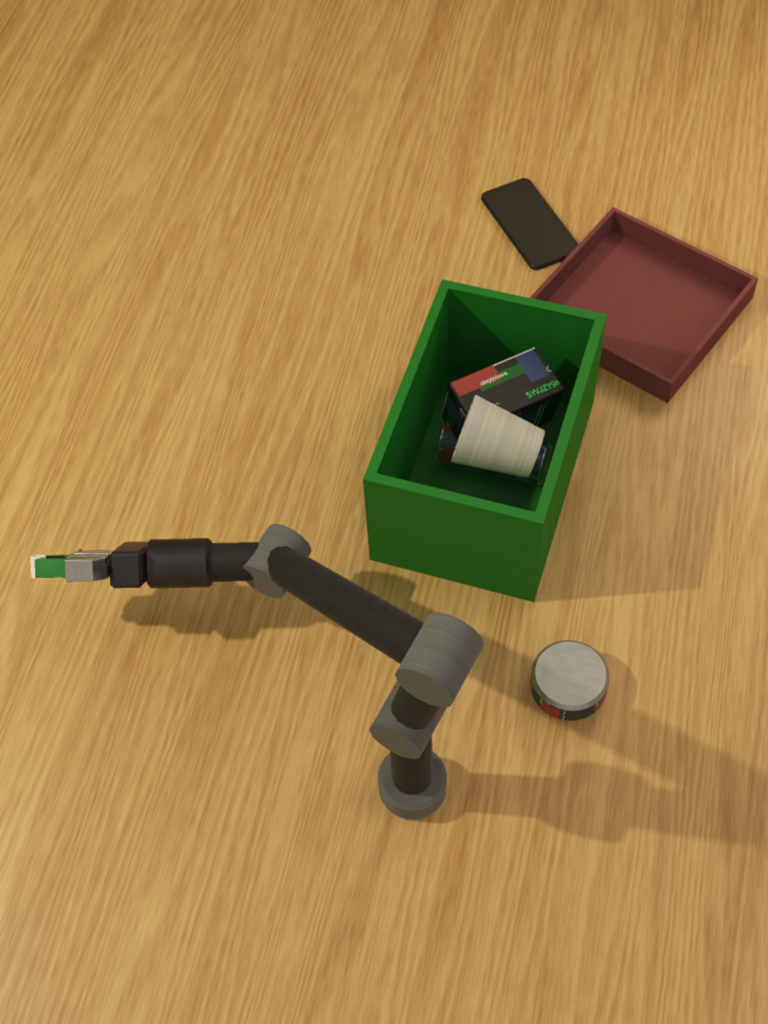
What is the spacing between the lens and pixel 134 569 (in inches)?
57.18

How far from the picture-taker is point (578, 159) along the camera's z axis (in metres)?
1.973

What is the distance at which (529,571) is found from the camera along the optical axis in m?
1.529

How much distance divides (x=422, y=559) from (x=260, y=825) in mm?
353

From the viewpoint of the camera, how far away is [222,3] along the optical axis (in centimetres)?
219.2

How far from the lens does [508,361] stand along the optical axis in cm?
161.4

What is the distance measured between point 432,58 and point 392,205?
12.50 inches

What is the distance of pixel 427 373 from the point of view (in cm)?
162.6

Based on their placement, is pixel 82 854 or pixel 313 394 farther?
pixel 313 394

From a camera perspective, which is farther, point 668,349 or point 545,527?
point 668,349

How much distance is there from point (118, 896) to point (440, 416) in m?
0.697

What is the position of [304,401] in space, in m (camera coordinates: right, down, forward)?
(-0.102, -0.141, 1.753)

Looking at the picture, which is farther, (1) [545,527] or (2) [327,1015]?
(1) [545,527]

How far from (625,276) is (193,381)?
1.951ft

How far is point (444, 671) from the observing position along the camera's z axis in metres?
1.144

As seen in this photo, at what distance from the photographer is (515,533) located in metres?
1.473

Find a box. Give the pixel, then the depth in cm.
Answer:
(507, 390), 159.6 cm

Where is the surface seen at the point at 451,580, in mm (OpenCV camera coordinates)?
(79, 80, 1601)

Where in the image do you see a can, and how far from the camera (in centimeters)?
[569, 680], 148.9 centimeters
